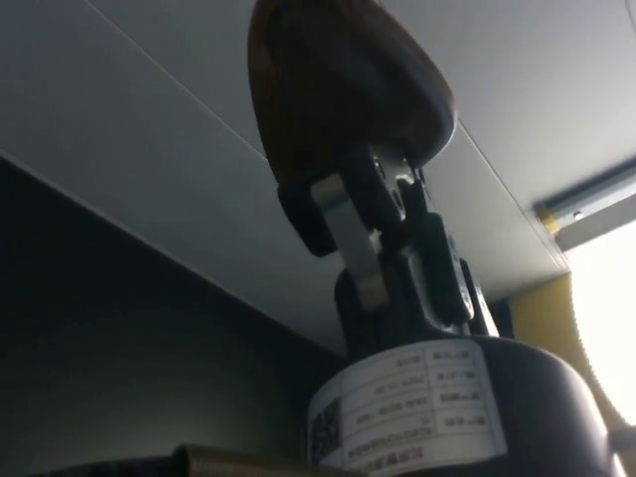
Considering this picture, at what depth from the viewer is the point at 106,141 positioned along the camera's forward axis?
112.1 cm

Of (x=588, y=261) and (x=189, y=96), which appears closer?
(x=189, y=96)

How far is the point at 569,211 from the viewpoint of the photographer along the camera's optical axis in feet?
4.416

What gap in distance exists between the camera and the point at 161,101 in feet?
3.443

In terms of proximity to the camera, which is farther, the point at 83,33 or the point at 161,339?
the point at 161,339

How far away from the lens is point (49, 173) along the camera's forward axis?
3.877 feet

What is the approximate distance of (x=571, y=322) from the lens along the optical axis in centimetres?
153.7

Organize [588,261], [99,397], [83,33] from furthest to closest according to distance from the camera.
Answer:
[588,261]
[99,397]
[83,33]

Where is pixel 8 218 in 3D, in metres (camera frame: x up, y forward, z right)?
(0.059, 1.144, -0.584)

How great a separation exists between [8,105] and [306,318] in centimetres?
99.4

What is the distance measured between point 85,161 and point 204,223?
0.286m

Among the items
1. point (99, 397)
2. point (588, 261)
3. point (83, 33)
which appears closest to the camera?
point (83, 33)

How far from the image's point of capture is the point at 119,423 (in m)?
1.218

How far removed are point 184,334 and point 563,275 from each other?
98.4cm

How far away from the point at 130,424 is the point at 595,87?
109.5 cm

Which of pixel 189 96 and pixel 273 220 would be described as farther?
pixel 273 220

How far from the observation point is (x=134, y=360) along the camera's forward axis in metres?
1.294

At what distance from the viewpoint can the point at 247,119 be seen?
43.34 inches

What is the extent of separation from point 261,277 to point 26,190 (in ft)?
1.962

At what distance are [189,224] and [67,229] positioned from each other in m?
0.248

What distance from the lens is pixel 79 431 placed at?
114.0 cm

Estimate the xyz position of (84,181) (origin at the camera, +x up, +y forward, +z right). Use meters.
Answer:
(0.135, 1.204, -0.465)

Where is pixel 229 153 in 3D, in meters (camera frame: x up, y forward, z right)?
(0.185, 1.168, -0.176)
